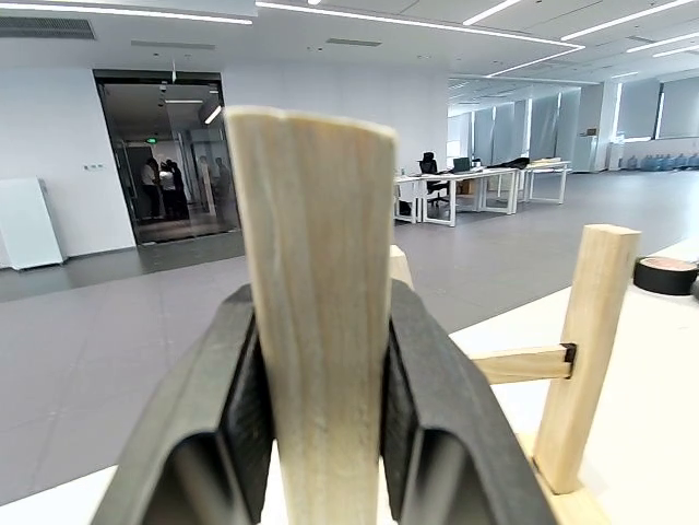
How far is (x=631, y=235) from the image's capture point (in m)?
0.191

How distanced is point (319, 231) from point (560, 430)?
11.03 inches

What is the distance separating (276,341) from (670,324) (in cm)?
67.0

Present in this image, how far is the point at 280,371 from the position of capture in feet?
0.215

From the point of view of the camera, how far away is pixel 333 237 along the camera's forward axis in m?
0.061

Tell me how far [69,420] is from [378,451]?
66.13 inches

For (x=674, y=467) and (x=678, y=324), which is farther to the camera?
(x=678, y=324)

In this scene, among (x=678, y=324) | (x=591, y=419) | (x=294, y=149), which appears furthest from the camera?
(x=678, y=324)

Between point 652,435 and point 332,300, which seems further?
point 652,435

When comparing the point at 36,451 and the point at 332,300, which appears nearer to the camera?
the point at 332,300

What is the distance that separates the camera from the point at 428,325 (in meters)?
0.069

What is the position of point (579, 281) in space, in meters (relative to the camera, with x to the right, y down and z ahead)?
(0.154, 0.004, 0.219)

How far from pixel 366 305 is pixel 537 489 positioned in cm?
3.9

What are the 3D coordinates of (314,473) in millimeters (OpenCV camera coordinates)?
(-7, 44, 75)

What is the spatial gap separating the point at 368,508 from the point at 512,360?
0.600ft

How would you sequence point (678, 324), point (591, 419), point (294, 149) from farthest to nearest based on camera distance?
point (678, 324)
point (591, 419)
point (294, 149)

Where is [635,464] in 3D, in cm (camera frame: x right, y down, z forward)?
(25.9, 16.9, 29.3)

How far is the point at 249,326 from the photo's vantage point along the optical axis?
0.067 metres

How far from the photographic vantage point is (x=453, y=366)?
0.199 feet

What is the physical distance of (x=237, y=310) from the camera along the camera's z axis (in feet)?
0.234

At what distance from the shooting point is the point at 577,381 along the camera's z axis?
23.1 centimetres

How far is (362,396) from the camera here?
6.7 centimetres
